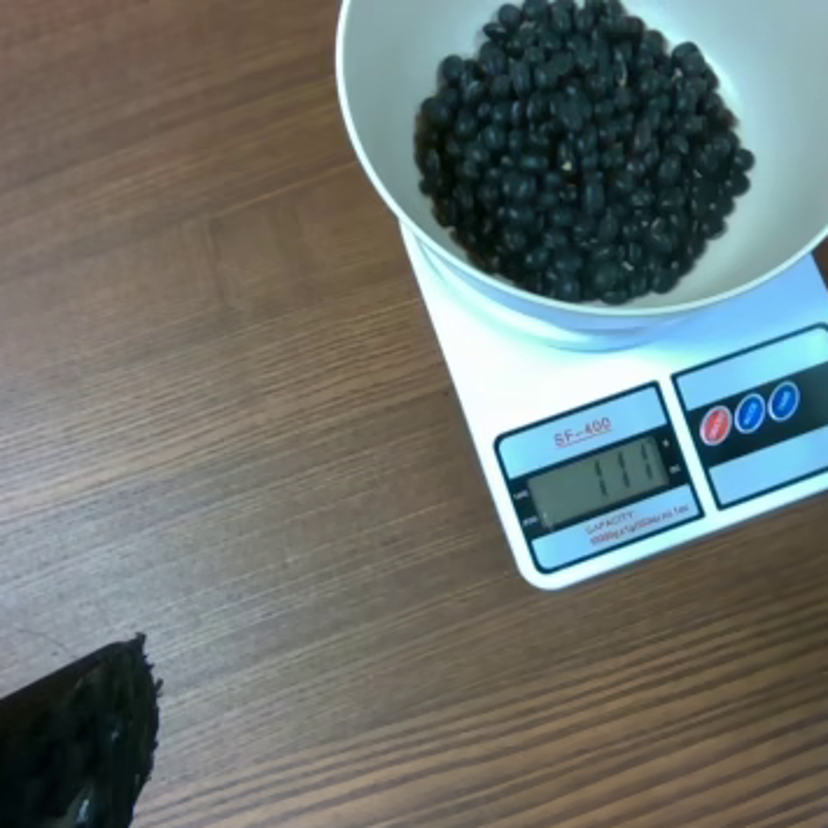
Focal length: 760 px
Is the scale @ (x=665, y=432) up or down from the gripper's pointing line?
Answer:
Down
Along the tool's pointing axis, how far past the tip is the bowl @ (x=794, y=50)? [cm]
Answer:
22.5cm
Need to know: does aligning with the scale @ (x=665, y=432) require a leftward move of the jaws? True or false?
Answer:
False
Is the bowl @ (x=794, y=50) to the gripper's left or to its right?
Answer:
Right
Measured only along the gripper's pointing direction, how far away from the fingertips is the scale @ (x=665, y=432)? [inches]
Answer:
7.5in
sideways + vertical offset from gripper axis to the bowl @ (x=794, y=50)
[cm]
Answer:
9.5cm to the right, 7.3cm up
